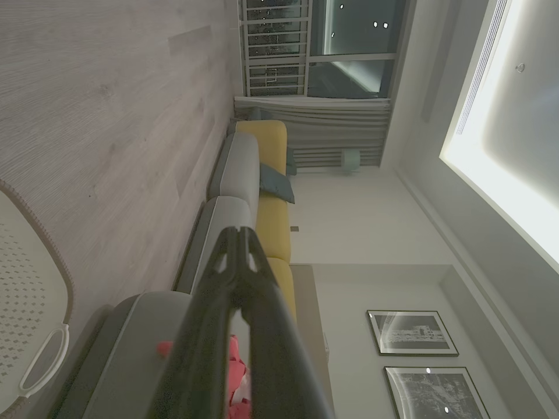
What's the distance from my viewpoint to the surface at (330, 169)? 180.7 in.
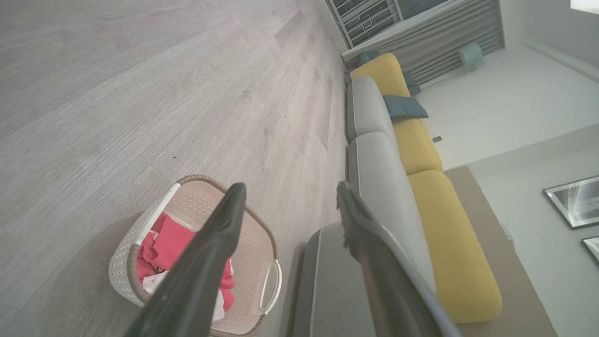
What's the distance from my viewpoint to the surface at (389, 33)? 137.4 in.
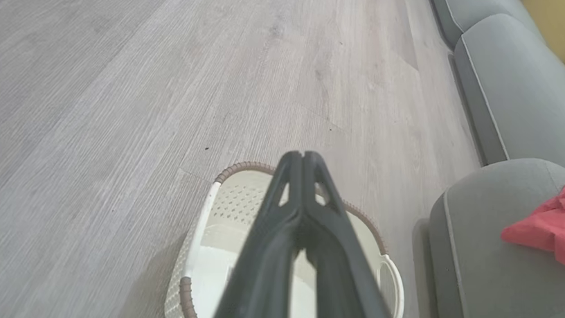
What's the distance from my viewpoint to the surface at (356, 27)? 49.8 in.
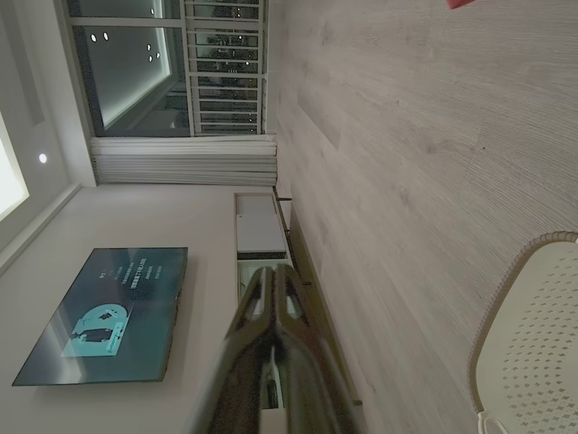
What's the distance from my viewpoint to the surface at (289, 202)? 129.0 in.
